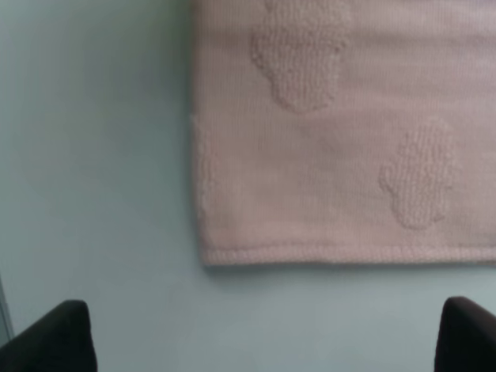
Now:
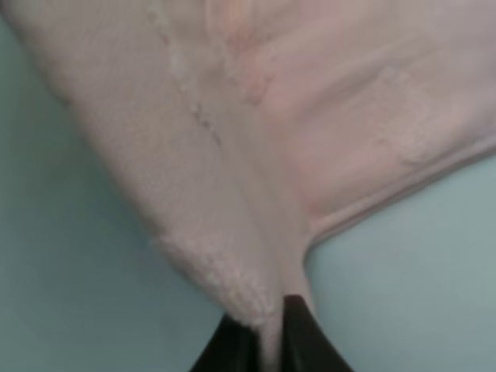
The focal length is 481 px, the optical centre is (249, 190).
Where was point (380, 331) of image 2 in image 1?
out of view
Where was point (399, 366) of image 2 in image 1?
out of view
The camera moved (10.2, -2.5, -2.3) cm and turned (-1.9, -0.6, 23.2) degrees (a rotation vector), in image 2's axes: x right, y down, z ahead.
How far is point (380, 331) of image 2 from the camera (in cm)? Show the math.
Same point in image 1: out of view, so can't triangulate
Depth ≈ 21.2 cm
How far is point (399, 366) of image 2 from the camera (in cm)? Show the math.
Same point in image 1: out of view, so can't triangulate
Depth ≈ 21.7 cm
